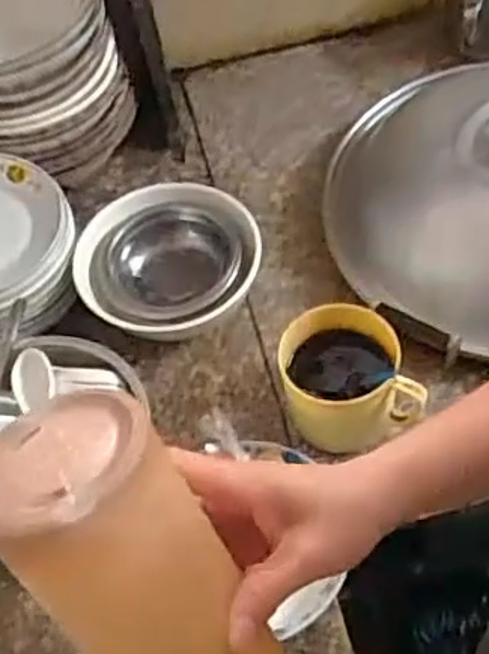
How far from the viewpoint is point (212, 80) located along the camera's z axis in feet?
3.378

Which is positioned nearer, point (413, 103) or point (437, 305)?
point (437, 305)

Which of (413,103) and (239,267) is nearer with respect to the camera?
(239,267)

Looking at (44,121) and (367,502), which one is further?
(44,121)

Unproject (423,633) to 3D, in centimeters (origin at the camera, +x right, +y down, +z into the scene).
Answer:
(23.9, 40.9, 107.6)

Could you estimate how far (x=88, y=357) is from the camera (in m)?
0.764

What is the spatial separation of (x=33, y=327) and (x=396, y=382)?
34.7 centimetres

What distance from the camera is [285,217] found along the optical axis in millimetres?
907

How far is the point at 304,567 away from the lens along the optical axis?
369mm

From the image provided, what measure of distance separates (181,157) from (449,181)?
1.070 feet

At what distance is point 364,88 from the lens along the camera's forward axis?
0.985 m

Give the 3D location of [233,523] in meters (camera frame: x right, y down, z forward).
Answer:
(-0.005, 0.092, 0.388)

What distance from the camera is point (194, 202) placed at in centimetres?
84.2

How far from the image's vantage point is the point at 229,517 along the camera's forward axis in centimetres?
38.7

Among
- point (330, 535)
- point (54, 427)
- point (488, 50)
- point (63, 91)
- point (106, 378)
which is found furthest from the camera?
point (488, 50)

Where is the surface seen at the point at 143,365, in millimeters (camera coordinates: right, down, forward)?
(-95, 38, 815)

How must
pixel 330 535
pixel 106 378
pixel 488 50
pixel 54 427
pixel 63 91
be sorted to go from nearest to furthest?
pixel 54 427, pixel 330 535, pixel 106 378, pixel 63 91, pixel 488 50

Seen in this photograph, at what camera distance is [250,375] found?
31.36 inches

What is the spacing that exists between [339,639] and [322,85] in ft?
2.083

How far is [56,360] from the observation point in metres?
0.768

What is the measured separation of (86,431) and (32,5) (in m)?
0.689

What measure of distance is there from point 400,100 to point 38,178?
0.386m

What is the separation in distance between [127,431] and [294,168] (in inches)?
27.57
